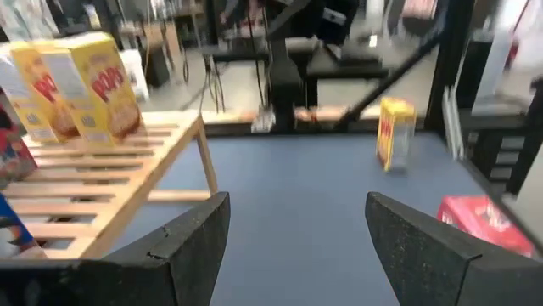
(1) If the hand keeps moving straight where it points, how far until the fingertips are level with the yellow box near column 27, row 82?
a) 23.9 cm b) 50.7 cm
Solution: a) 23.9 cm
(2) How far should you strafe to line up with the yellow box near column 27, row 82?
a) right: 30.6 cm b) left: 30.6 cm
Solution: b) left: 30.6 cm
